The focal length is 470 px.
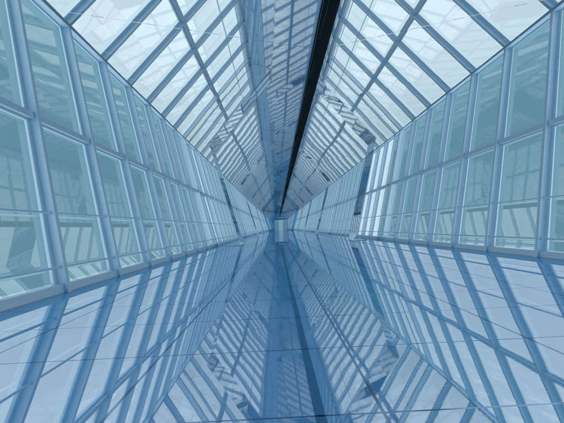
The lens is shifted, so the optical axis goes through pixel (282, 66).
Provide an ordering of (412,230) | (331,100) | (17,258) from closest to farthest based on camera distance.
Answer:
(331,100) → (412,230) → (17,258)

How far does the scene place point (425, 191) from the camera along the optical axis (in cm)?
3057

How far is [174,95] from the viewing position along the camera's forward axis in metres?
13.0

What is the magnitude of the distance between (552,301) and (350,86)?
7.53 metres

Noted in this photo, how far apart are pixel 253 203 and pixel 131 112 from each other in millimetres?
46731

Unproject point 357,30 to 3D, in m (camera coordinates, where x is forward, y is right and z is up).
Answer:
(7.69, 1.24, 0.59)

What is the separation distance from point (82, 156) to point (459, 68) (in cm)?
2390

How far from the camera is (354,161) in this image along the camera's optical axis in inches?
1138

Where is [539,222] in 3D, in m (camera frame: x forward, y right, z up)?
(7.85, 4.33, -2.63)

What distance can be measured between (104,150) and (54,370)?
22.7 ft

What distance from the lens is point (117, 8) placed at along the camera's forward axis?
7.81 m

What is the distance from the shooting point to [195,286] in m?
5.70

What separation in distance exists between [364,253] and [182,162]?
929 cm

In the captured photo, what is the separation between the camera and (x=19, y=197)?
2952 cm

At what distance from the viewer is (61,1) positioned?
7887 millimetres

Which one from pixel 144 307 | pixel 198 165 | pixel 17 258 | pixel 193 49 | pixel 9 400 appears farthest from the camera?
pixel 17 258

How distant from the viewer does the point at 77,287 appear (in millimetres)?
6008

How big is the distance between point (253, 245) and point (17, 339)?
15982mm

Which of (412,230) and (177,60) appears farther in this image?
(412,230)

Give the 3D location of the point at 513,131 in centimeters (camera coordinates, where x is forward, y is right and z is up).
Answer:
(3310, 1644, -463)

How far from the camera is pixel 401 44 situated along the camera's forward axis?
9004mm

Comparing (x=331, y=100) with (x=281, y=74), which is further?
(x=331, y=100)

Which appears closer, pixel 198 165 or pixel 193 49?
pixel 193 49
